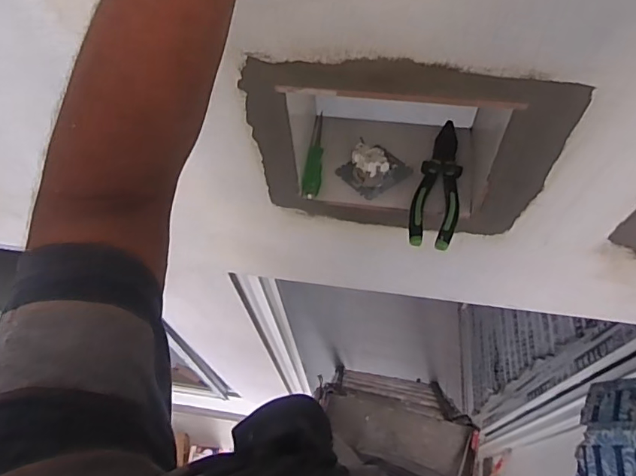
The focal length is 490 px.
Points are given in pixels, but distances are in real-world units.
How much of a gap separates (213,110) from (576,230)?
567mm

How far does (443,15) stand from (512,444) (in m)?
2.170

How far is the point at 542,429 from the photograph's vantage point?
1.732m

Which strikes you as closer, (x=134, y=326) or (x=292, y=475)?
(x=134, y=326)

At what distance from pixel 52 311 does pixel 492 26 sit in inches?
13.45

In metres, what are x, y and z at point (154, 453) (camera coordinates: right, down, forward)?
(-0.097, 0.128, 0.290)

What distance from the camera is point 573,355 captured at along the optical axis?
4.432ft

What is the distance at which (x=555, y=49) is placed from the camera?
1.198 ft

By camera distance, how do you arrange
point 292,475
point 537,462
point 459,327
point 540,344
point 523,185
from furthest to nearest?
point 459,327
point 537,462
point 540,344
point 523,185
point 292,475

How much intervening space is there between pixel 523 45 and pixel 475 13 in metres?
0.047

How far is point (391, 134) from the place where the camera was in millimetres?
627

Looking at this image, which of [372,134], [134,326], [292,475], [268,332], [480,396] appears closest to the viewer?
[134,326]

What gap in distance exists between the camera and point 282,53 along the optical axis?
411 mm

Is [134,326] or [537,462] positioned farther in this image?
[537,462]

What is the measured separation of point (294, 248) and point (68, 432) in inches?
27.52

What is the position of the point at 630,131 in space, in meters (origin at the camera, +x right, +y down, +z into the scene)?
(0.268, -0.092, 0.420)

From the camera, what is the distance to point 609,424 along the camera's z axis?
3.029 ft

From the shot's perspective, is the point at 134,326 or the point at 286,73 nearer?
the point at 134,326

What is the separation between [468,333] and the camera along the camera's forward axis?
8.920 ft

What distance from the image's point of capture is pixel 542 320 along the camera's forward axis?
1651 mm

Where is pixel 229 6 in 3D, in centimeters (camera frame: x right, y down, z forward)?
(-4.9, -12.9, 27.2)

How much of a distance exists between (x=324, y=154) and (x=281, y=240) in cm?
32.7

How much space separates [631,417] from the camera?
89.1cm
